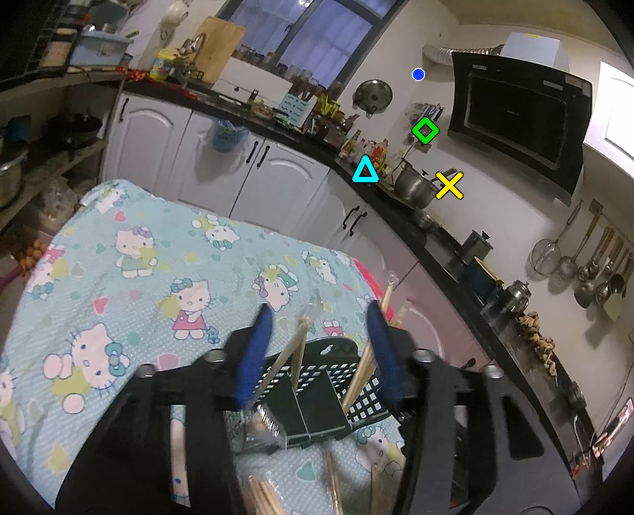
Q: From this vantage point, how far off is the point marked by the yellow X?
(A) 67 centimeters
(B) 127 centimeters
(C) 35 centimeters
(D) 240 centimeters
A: B
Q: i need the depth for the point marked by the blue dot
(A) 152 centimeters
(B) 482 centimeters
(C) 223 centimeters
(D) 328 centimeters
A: A
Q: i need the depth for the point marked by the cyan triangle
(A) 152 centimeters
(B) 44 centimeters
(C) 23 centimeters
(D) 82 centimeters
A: A
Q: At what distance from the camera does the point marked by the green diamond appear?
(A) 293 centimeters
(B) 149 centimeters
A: B
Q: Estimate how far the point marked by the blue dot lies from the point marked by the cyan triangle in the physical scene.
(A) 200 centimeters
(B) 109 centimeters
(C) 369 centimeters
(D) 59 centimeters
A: B
